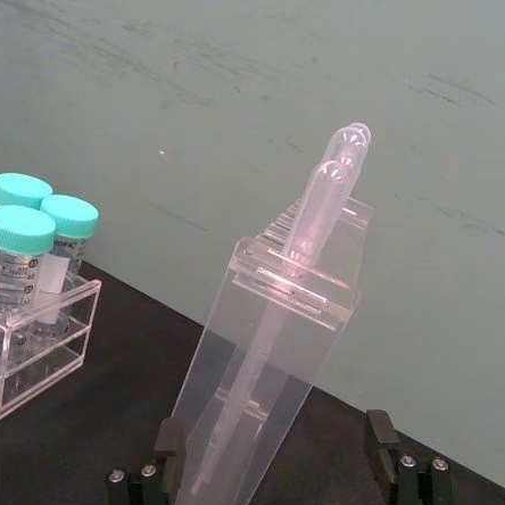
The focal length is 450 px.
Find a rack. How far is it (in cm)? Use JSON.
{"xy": [270, 375], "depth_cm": 16.4}
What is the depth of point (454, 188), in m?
0.56
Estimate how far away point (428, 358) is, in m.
0.65
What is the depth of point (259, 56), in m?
0.59
